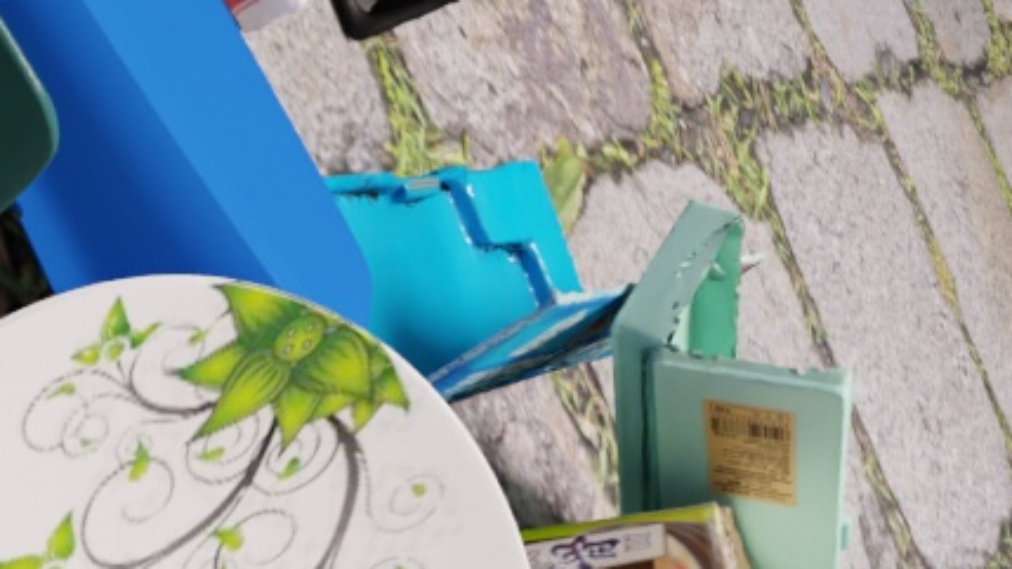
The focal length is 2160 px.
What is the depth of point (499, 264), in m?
0.77
